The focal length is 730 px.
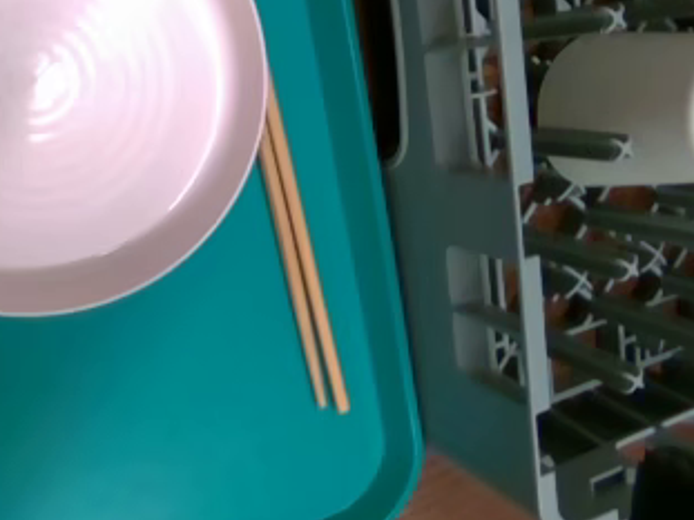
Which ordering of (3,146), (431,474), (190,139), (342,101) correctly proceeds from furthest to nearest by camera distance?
(431,474)
(342,101)
(190,139)
(3,146)

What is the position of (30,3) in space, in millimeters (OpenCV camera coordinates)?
(-126, -102, 272)

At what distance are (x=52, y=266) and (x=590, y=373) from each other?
0.277m

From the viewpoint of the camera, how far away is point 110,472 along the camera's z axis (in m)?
0.330

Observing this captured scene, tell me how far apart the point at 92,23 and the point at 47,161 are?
6.0 centimetres

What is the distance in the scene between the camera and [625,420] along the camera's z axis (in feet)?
1.297

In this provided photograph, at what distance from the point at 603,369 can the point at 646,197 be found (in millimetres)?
107

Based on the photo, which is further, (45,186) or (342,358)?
(342,358)

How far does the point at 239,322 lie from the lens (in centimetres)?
34.3

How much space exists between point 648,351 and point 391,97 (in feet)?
0.727

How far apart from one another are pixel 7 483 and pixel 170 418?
7.5cm

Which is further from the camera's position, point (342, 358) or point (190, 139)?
point (342, 358)

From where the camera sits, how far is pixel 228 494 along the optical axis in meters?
0.358

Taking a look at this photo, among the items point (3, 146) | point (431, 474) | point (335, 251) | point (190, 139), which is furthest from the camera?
point (431, 474)

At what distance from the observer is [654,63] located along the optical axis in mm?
305

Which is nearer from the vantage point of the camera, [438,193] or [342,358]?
[438,193]

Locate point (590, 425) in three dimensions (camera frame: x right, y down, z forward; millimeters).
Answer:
(127, 86, 397)

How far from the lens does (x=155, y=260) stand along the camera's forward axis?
0.304m

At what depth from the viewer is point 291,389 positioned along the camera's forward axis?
14.25 inches

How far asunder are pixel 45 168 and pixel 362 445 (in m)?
0.212

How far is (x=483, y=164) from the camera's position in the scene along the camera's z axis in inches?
11.83

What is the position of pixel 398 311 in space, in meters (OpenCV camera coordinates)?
(0.024, 0.025, 0.364)

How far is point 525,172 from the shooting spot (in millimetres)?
275
